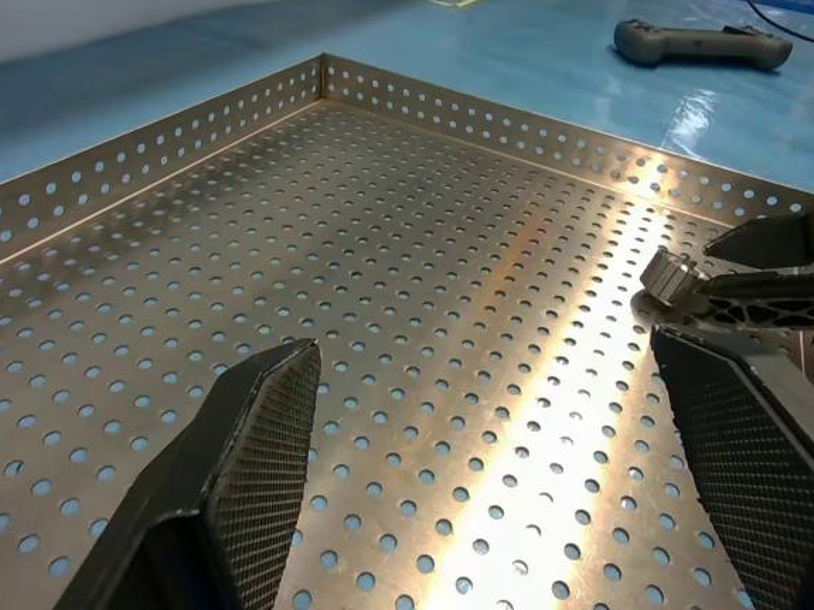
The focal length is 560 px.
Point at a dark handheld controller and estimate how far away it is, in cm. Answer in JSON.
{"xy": [641, 43], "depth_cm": 66.6}
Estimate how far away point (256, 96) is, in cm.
39.5
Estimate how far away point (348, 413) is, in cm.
22.4
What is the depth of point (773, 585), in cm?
6.9
